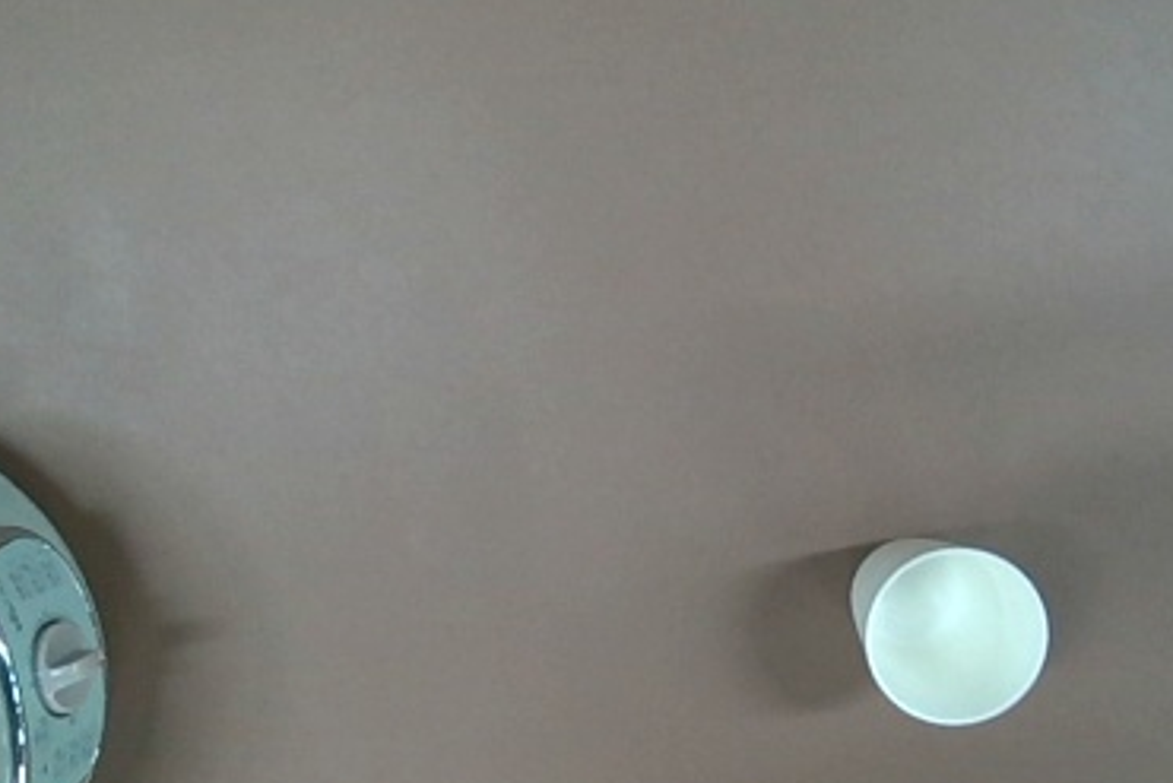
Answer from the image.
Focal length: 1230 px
Question: How far away from the viewer does the cup near (955,626) sit?
Answer: I'd estimate 53.5 cm.

Question: How wide does the hand have to open to take the cup near (955,626)?
Answer: Best guess: 7.9 cm.

